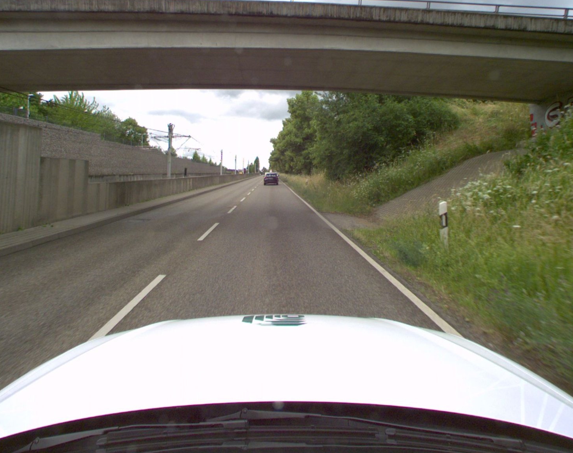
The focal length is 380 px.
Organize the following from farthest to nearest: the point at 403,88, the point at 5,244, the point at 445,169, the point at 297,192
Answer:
1. the point at 297,192
2. the point at 445,169
3. the point at 403,88
4. the point at 5,244

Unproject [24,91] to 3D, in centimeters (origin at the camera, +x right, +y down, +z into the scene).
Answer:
(-1038, -524, 1398)

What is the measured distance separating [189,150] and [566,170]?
36.7 metres

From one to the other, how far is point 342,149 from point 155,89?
35.3ft

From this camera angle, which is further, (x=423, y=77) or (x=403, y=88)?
(x=403, y=88)

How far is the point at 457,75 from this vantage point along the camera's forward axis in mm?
12379

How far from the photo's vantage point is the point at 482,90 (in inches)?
551

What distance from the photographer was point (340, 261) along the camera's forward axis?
263 inches

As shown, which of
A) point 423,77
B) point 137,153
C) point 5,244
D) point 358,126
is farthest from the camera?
point 137,153

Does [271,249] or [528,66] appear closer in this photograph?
[271,249]

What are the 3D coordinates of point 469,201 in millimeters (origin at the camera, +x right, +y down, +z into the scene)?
(3525, -500, 7551)

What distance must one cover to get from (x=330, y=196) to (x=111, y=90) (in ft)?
35.1

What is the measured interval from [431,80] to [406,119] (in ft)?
20.4

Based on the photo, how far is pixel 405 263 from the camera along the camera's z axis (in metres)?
6.51

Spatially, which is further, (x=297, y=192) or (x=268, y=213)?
(x=297, y=192)

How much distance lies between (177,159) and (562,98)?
55.8 metres

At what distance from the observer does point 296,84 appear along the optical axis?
14.1 metres

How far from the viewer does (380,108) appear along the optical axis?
70.8ft

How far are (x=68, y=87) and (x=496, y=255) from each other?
14935 millimetres

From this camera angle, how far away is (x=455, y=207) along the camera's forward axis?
7.29m

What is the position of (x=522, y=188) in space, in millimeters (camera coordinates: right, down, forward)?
(4635, -773, 7710)

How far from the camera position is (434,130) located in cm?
1946

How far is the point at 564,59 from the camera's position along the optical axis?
34.7 feet
